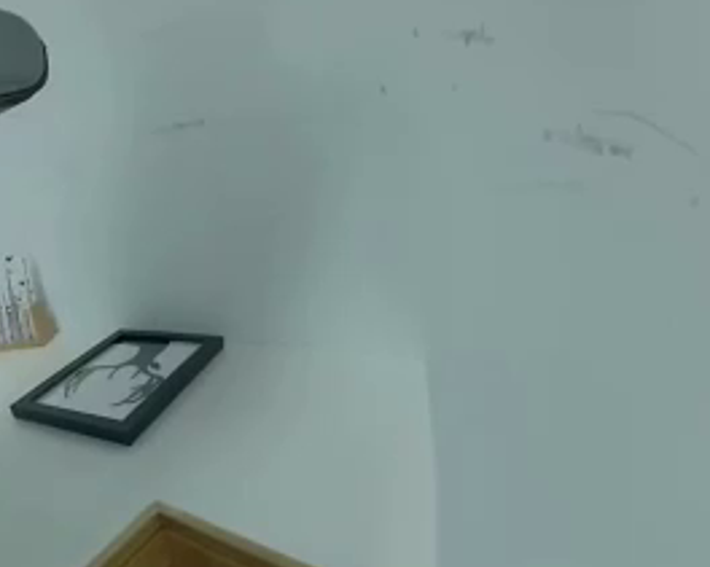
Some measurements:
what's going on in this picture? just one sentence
a dark-framed picture lies on a pale surface, with part of a wooden-edged object at the bottom, a tan item with printed white on it at the left, a dark rounded shape in the top left corner, and scuff marks toward the top.
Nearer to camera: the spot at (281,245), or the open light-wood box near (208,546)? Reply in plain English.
The open light-wood box near (208,546) is closer.
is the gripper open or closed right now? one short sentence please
i can't tell, because there's no clear pair of jaws in view.
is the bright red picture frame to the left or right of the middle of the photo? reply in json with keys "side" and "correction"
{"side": "left", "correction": "the frame is black or very dark, not bright red"}
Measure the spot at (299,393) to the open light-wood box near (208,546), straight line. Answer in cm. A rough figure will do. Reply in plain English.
My estimate is 24 centimetres.
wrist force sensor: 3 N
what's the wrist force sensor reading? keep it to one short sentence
the wrist force sensor reads 3 N.
